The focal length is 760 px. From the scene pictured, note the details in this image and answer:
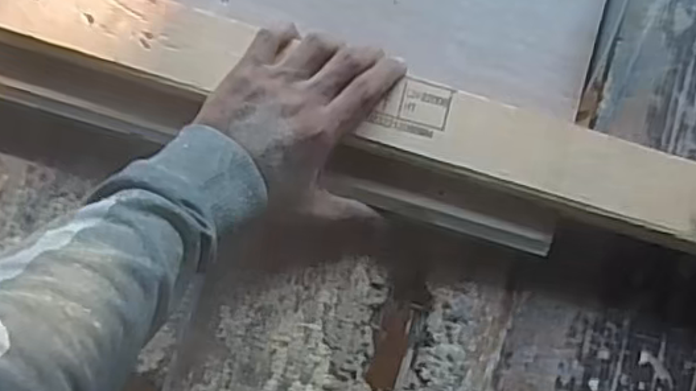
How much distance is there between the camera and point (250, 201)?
1.646 feet

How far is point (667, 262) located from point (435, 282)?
0.589 ft

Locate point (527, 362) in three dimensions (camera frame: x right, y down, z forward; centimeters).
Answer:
(13.6, 12.7, 55.7)

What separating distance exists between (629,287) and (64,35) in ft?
1.47

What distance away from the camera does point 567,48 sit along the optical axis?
0.60m

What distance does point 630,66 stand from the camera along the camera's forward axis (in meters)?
0.61

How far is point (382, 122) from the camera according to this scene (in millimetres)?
541

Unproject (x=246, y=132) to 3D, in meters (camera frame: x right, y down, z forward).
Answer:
(-0.066, -0.040, 0.512)

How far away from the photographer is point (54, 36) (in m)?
0.54

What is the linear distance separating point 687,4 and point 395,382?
384 millimetres

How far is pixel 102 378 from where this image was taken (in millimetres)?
375

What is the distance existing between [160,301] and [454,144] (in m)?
0.23

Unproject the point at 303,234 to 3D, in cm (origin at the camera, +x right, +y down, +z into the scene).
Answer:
(-3.3, 3.1, 57.4)

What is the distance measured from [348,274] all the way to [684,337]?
265 mm

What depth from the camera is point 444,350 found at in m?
0.56

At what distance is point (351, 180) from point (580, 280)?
19.1 centimetres

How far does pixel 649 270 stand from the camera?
0.57 metres

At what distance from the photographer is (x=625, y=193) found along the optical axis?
1.776 ft
